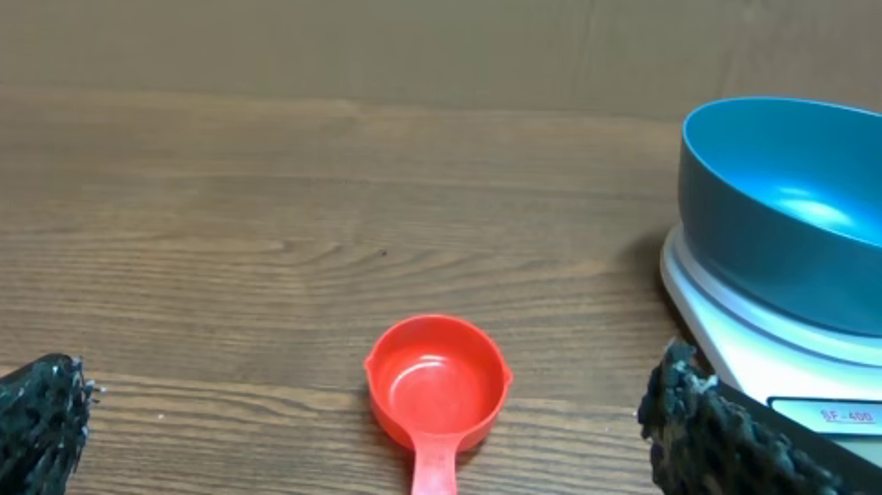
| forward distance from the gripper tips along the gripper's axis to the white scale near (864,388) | 14 cm |
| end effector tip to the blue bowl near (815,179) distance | 40 cm |
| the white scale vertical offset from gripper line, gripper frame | down by 14 cm |
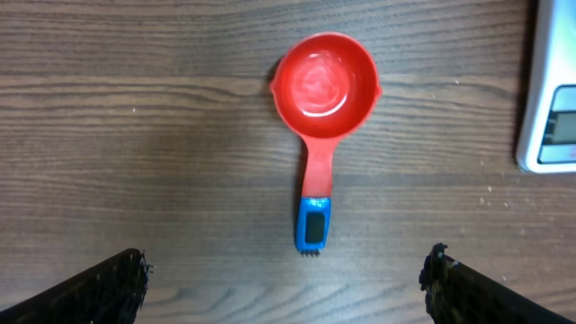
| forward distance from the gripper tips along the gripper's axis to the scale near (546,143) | 12 cm |
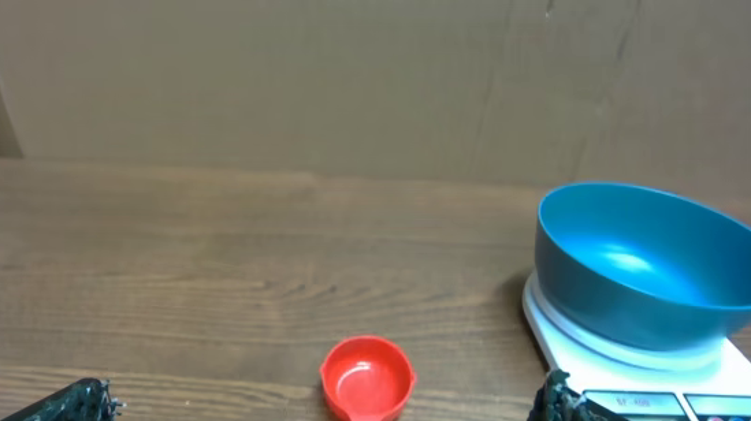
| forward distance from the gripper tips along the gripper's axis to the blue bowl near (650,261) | 29 cm |
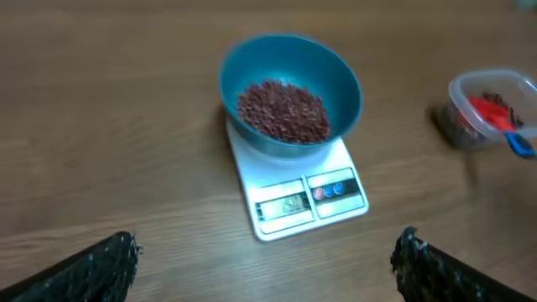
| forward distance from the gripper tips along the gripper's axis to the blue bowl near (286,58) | 32 cm |
